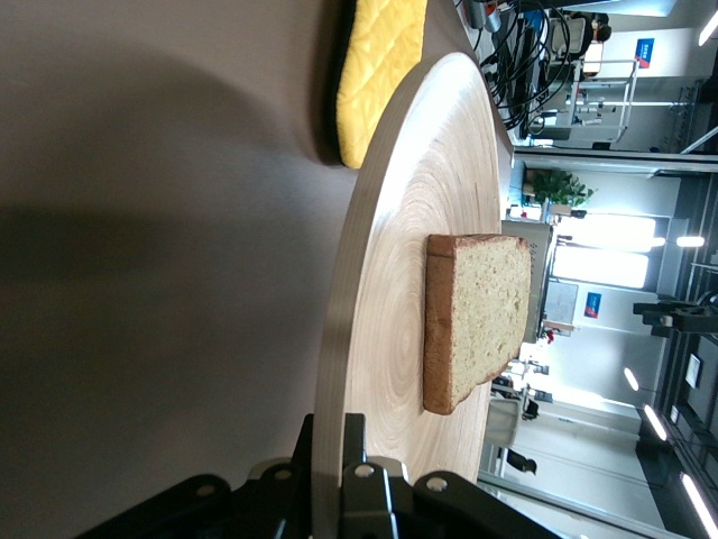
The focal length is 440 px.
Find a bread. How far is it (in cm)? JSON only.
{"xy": [477, 320], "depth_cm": 26.7}
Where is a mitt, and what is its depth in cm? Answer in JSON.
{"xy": [376, 67], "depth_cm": 36.1}
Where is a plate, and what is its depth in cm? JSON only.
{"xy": [404, 281], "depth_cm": 22.9}
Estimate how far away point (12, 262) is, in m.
0.16
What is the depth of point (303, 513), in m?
0.12
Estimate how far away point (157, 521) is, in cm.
9.7
